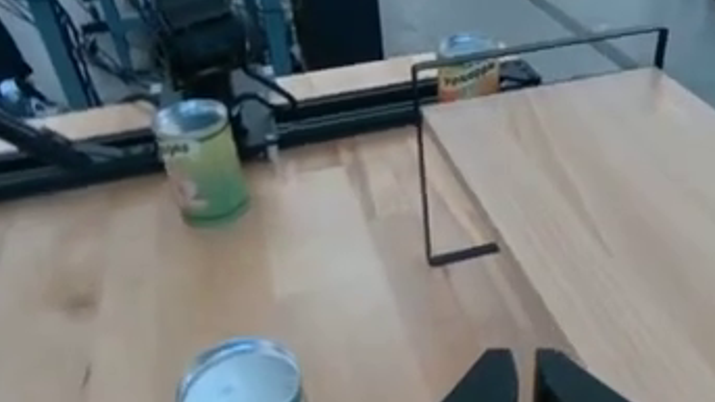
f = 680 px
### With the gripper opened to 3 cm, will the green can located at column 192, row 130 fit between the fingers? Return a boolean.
false

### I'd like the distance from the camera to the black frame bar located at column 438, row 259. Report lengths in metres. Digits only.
0.594

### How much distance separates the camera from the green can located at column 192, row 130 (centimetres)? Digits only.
59.1

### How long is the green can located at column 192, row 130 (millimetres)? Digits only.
114

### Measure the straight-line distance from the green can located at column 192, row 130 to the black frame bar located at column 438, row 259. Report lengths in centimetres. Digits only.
24.4

